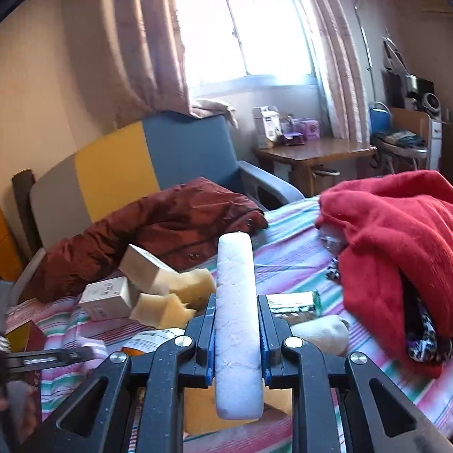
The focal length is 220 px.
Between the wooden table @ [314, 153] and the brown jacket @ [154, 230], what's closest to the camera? The brown jacket.
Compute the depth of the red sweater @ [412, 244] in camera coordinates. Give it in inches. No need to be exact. 7 in.
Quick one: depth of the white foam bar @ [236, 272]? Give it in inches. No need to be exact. 4 in.
